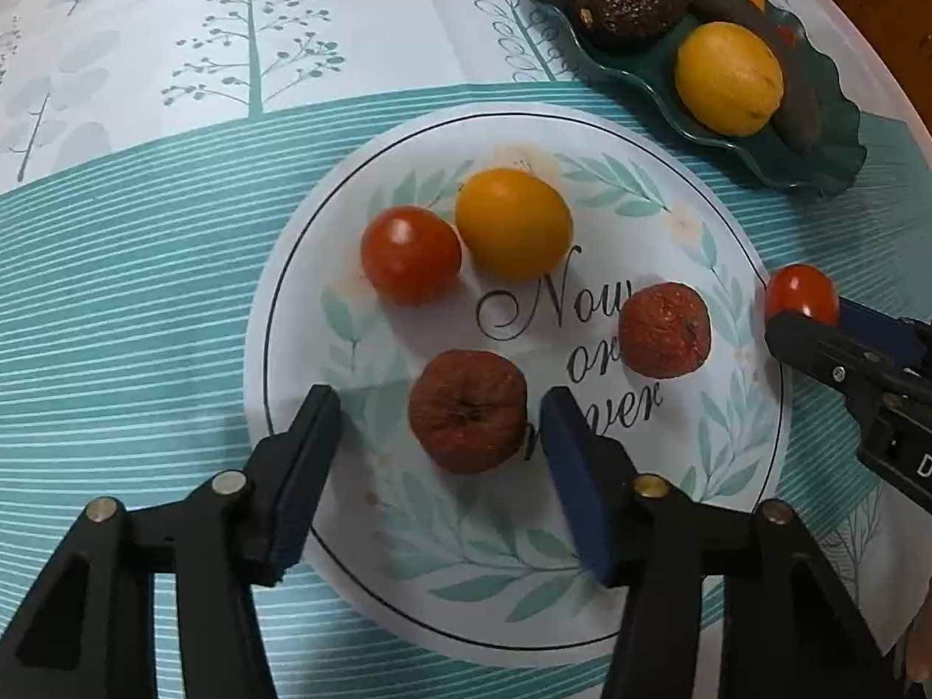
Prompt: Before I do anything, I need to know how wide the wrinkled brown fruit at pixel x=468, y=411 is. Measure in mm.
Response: 29mm

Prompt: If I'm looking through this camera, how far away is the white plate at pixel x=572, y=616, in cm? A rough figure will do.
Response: 11cm

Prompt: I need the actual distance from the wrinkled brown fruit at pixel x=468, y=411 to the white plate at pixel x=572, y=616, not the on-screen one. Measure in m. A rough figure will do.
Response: 0.08m

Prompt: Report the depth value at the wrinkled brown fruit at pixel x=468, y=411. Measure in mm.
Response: 103mm

